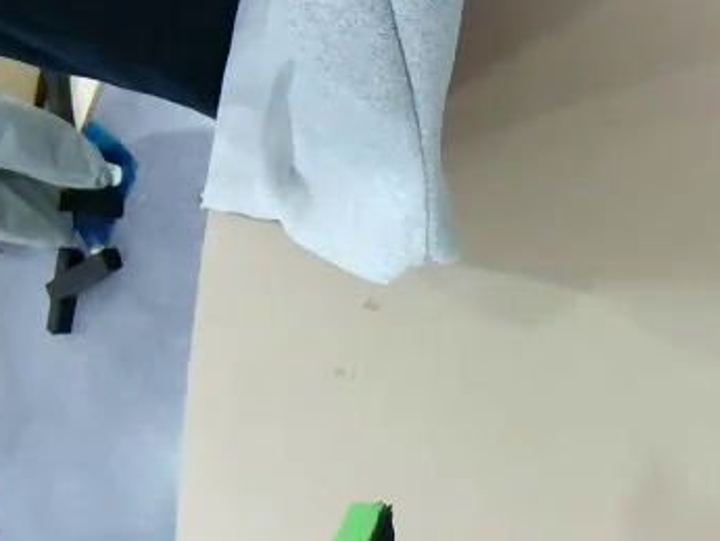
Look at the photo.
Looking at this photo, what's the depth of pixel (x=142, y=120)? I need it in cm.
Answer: Approx. 215.4 cm.
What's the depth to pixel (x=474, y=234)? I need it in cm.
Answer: Approx. 49.3 cm.
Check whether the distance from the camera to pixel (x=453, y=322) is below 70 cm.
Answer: Yes.
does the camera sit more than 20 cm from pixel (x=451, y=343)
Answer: Yes.
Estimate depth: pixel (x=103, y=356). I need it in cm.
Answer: Approx. 224.0 cm.
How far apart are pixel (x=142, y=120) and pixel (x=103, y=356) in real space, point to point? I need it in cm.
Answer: Approx. 71.9 cm.
